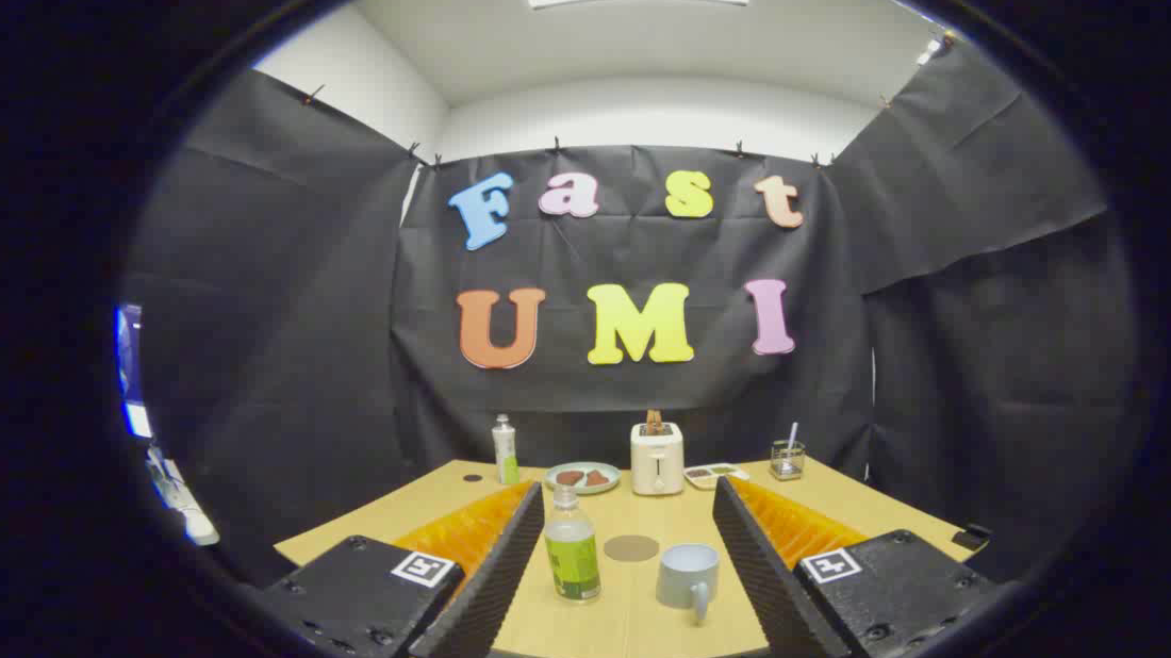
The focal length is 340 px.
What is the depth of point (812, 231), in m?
1.153
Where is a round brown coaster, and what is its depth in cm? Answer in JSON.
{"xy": [631, 547], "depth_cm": 49.9}
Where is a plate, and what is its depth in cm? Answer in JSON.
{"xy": [582, 477], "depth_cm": 87.5}
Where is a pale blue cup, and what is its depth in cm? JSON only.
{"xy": [687, 577], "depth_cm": 31.3}
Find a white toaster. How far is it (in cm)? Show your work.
Location: (657, 459)
Opposite edges: (631, 459), (682, 457)
Size in pixels = √((682 − 631)² + (459 − 457)²) = 51 px
Physical size ≈ 12.0 cm
Depth = focal length × physical size ÷ size in pixels = 340 × 12.0 ÷ 51 = 80.0 cm
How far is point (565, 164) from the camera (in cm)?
120.6
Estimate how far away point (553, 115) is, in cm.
127.0
